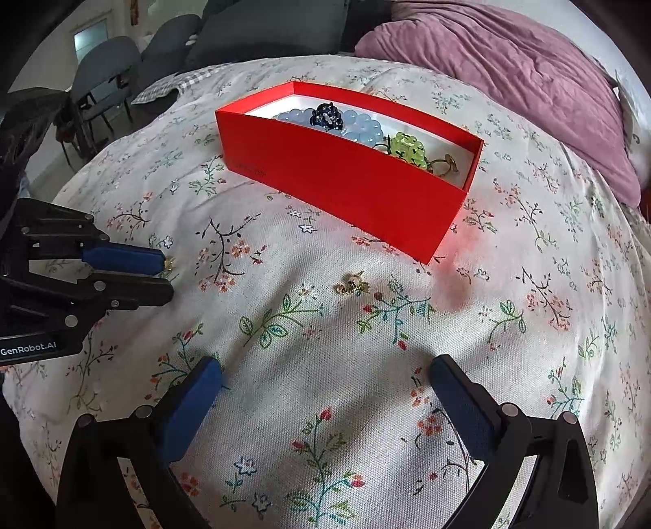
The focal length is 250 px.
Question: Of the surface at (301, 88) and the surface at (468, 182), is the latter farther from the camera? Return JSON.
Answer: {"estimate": false}

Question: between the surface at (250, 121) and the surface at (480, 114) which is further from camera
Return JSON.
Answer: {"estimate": "surface at (480, 114)"}

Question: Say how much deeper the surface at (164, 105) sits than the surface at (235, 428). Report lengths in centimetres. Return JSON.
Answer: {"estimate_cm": 46.0}

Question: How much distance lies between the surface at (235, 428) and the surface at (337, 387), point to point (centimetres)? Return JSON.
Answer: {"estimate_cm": 4.9}

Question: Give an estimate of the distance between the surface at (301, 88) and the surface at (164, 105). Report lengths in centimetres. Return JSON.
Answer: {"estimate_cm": 78.1}

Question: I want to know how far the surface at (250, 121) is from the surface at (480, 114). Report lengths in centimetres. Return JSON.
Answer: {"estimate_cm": 30.3}

